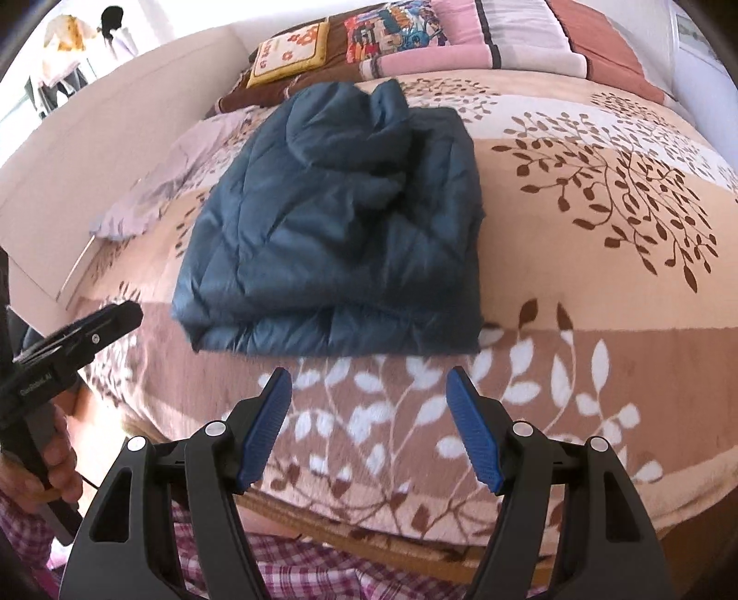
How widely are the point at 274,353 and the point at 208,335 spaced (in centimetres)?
7.4

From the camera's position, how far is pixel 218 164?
63.9cm

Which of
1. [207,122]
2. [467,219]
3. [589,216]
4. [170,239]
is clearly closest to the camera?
[467,219]

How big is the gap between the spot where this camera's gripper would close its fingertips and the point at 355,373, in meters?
0.100

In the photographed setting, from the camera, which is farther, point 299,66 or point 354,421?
point 299,66

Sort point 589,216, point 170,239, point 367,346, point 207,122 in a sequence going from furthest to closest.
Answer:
point 207,122
point 170,239
point 589,216
point 367,346

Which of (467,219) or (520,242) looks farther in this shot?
(520,242)

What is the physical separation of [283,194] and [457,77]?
0.739 m

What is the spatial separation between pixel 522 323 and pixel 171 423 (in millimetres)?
374

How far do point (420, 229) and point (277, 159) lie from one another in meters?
0.137

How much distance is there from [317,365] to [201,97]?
1437 millimetres

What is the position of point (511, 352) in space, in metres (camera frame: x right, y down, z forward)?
(0.111, 0.038, 0.196)

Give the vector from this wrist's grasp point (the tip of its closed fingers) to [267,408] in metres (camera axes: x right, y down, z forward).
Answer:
(-0.035, 0.000, -0.039)

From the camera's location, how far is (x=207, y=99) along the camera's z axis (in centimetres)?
95.2

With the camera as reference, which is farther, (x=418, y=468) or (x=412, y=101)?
(x=412, y=101)

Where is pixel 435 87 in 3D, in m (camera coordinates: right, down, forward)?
(0.174, -0.539, 0.548)

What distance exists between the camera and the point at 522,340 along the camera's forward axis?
0.197 m

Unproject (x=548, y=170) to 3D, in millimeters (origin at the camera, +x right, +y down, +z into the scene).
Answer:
(239, -173, 288)

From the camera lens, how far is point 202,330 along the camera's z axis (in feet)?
0.766

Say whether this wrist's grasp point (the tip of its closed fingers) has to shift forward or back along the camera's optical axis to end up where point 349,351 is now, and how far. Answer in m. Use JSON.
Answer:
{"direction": "forward", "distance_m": 0.078}

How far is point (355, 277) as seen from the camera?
0.480 feet

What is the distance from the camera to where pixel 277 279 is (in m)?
0.162

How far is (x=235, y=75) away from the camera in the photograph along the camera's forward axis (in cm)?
107.0

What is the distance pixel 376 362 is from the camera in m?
0.226

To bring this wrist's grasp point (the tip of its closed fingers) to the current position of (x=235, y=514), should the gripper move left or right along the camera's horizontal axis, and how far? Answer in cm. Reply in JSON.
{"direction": "left", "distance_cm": 3.1}

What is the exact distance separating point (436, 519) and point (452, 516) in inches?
0.45

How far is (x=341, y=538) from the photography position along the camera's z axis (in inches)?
7.27
